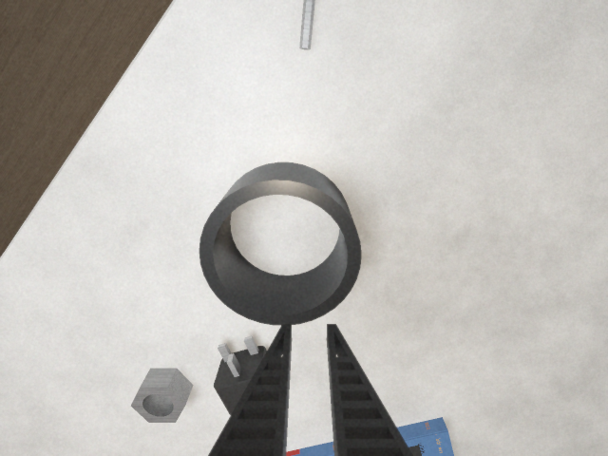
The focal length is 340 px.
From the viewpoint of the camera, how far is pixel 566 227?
0.237m

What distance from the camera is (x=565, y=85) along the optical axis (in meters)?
0.203

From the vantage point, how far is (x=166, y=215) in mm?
235

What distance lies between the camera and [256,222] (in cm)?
23.6

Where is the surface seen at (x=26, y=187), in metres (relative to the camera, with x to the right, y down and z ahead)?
(-0.836, -0.121, 1.028)

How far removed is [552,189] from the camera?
22.7cm

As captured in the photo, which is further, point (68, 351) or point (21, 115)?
point (21, 115)

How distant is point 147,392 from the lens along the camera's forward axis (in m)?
0.269

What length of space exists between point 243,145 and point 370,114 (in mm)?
81

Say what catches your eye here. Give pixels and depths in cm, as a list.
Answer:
- plug (238, 373): 25.0 cm
- nut (161, 405): 28.8 cm

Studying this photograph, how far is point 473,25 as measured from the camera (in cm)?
19.2

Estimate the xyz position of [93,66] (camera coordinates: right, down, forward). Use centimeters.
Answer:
(-55.6, -42.8, 90.3)

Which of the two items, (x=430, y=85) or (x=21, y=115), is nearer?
(x=430, y=85)

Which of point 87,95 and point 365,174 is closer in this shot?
point 365,174

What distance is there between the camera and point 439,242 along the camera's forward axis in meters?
0.242

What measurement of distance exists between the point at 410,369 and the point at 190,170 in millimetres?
234

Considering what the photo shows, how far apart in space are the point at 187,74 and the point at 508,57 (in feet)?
0.615

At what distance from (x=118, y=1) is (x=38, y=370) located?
91.5cm
